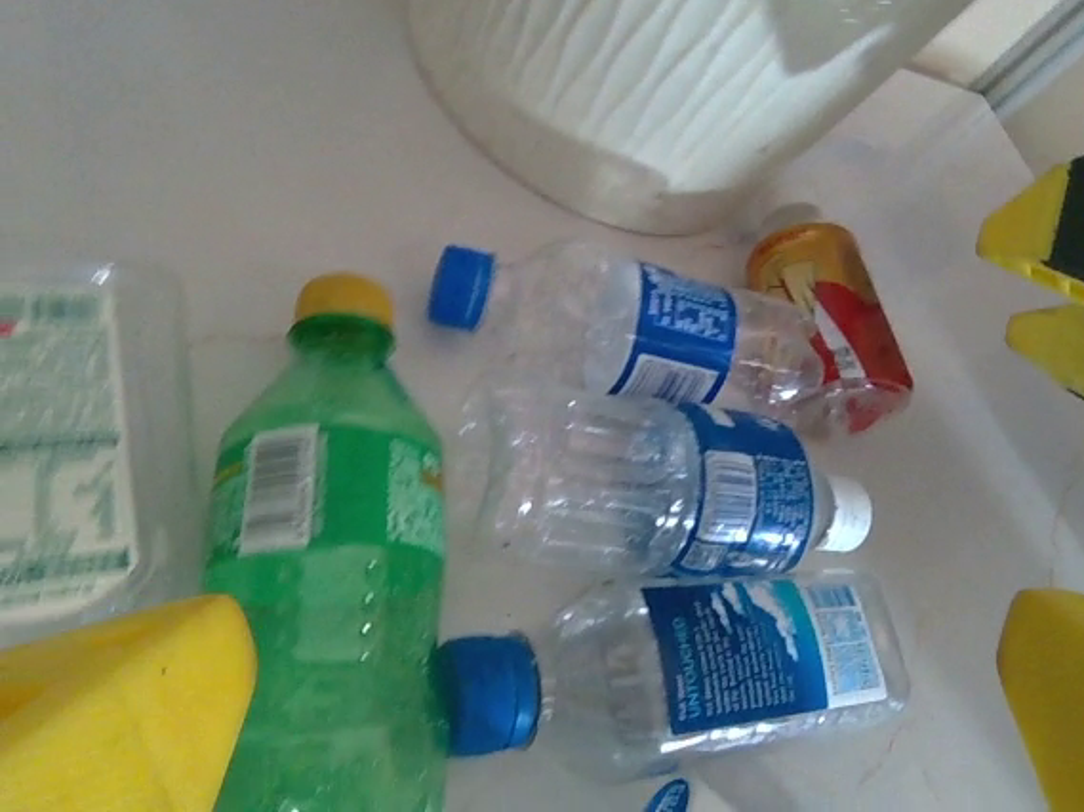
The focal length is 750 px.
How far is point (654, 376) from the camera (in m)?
0.281
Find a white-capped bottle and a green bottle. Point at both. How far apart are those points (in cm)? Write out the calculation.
White-capped bottle: pixel (568, 477), depth ≈ 22.4 cm
Green bottle: pixel (328, 534), depth ≈ 17.7 cm
Gap in the image plane ≈ 5.4 cm
Depth gap = 22.4 - 17.7 = 4.7 cm
Distance = √(gap in the image plane² + depth gap²) = √(5.4² + 4.7²) = 7.2 cm
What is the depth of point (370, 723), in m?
0.166
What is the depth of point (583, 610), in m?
0.226
